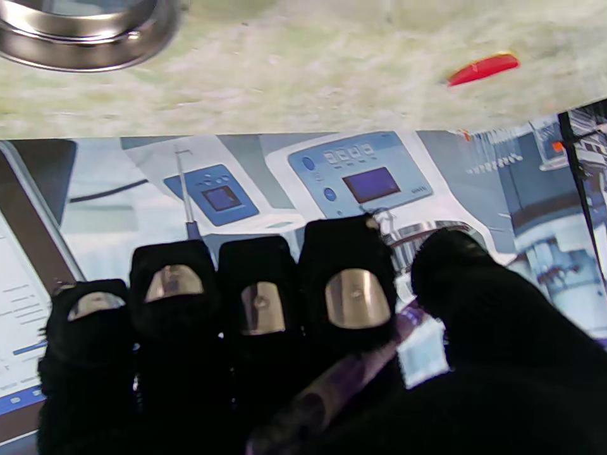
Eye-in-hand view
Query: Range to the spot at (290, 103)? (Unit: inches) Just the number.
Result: 17.2
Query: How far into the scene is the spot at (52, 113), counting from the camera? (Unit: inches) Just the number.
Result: 12.4
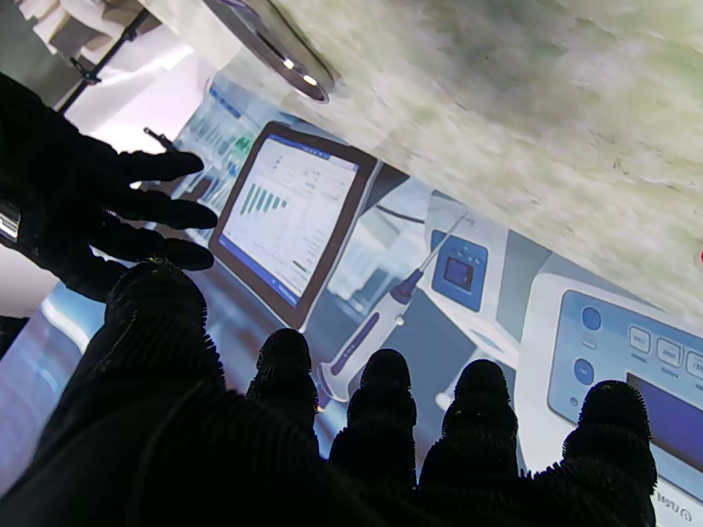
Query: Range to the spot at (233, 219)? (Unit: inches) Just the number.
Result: 36.1
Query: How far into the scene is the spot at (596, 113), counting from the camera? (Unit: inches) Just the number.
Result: 8.6
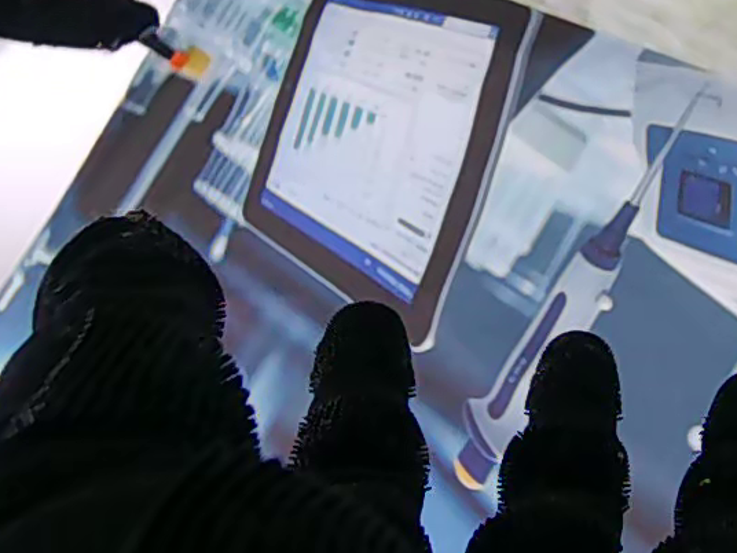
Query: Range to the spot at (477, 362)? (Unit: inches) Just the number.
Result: 26.9
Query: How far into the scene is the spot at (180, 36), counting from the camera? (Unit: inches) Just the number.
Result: 42.8
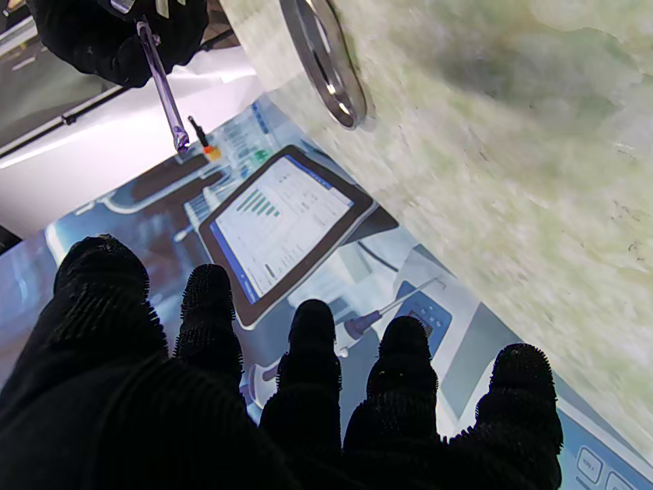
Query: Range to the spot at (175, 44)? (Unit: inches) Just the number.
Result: 9.5
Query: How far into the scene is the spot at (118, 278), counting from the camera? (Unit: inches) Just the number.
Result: 3.2
